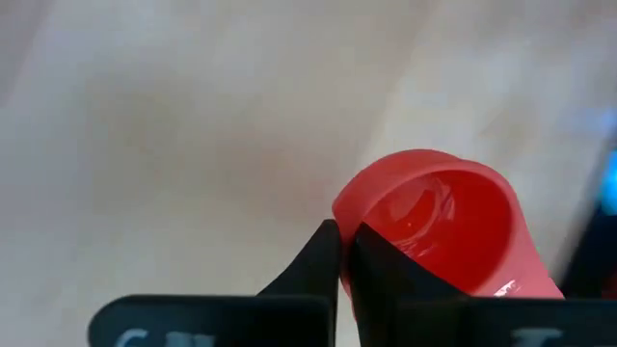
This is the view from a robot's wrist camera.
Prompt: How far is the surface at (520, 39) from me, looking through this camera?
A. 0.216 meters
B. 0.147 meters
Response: A. 0.216 meters

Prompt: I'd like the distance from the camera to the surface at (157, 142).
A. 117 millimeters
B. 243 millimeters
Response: A. 117 millimeters

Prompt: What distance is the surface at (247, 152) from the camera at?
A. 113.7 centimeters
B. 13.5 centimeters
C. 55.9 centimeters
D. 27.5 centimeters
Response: B. 13.5 centimeters

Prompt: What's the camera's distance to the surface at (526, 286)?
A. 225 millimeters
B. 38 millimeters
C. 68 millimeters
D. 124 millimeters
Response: D. 124 millimeters

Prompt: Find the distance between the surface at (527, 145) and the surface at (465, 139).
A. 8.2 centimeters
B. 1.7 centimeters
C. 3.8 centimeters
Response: A. 8.2 centimeters

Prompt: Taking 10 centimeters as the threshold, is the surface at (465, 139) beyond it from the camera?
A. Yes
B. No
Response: A. Yes

